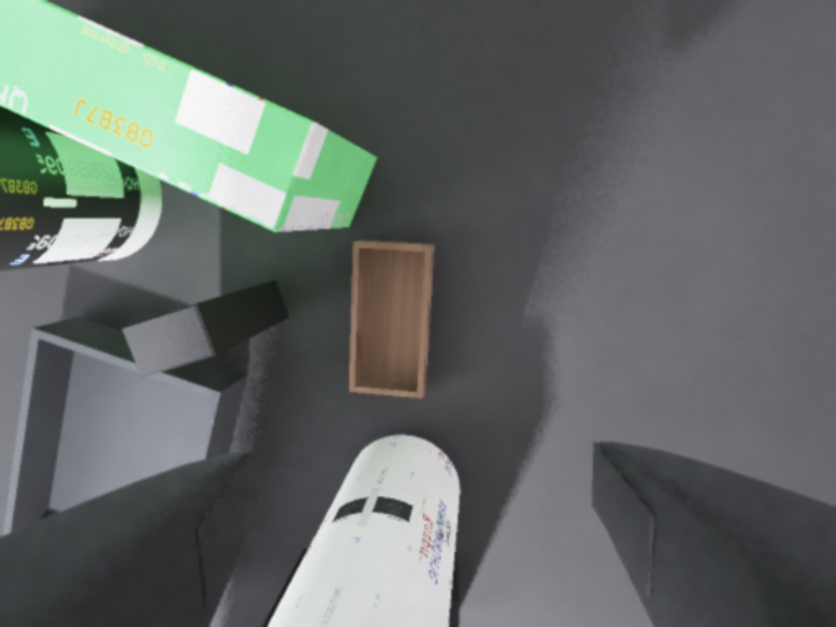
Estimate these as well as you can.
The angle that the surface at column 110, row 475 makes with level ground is 0 deg.
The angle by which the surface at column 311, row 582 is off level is 89 deg.
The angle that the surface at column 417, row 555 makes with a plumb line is 0 deg.
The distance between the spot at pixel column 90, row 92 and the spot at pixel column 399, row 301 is 13.4 centimeters.
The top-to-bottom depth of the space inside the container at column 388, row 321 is 1.1 centimeters.
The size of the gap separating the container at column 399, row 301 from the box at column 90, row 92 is 0.8 centimeters.
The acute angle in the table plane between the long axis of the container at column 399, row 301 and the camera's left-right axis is 87 deg.
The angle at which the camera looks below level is 77 deg.
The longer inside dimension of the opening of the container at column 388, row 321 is 6.2 centimeters.
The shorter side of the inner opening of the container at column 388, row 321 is 2.8 centimeters.
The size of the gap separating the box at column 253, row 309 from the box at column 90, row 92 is 3.7 centimeters.
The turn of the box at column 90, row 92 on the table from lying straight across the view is 24 deg.
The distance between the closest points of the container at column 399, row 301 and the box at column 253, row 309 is 3.3 centimeters.
